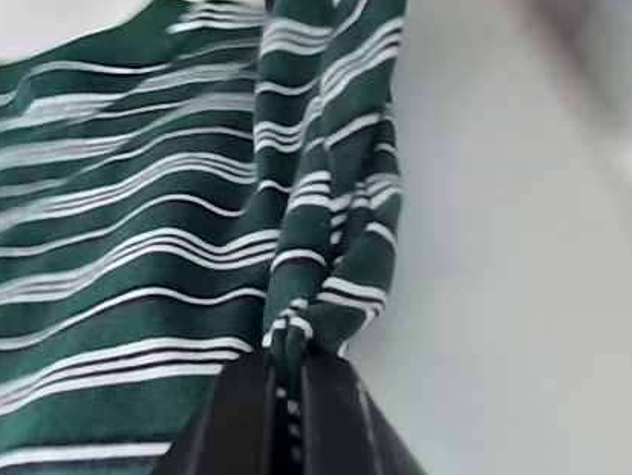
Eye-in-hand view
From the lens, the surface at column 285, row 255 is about 4.1 inches away.
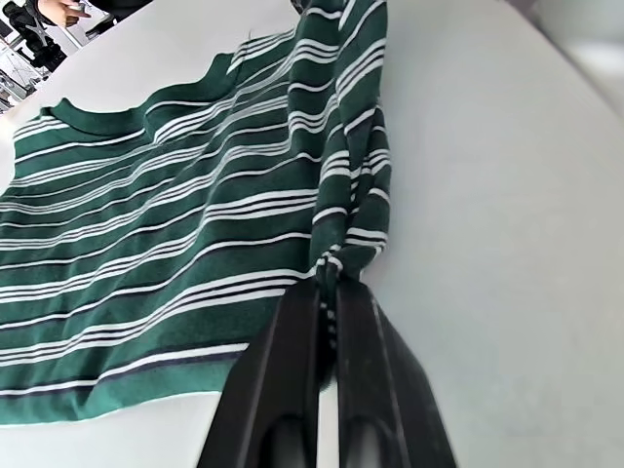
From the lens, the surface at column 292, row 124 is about 6.7 inches away.
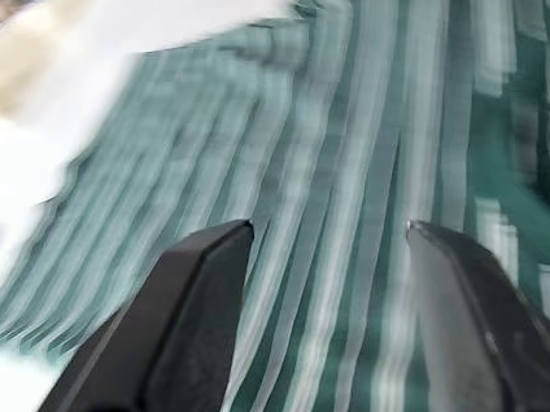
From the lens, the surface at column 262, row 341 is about 7.3 inches away.
